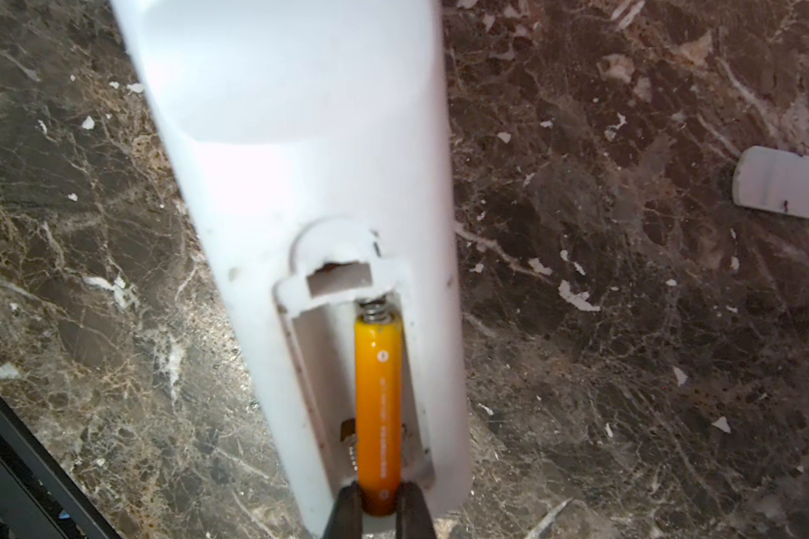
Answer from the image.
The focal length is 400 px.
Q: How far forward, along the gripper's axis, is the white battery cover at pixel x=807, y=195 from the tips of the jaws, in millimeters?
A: about 112 millimeters
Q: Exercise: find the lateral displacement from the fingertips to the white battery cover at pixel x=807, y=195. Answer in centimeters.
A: 19.5 centimeters right
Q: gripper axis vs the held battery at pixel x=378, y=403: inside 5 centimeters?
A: yes
